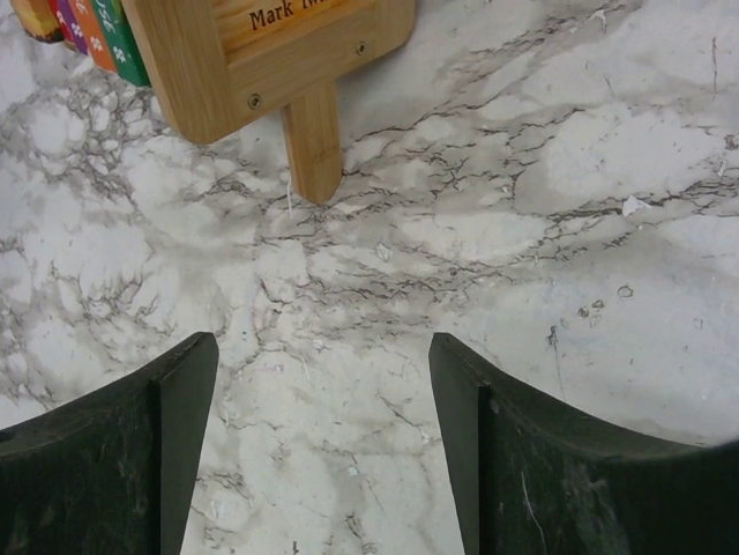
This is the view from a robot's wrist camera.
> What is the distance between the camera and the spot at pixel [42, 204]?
about 488 mm
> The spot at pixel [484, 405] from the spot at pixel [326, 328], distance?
about 209 mm
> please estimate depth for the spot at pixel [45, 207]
about 484 mm
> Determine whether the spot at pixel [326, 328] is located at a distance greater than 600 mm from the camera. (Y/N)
N
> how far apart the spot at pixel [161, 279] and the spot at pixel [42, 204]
about 216 mm
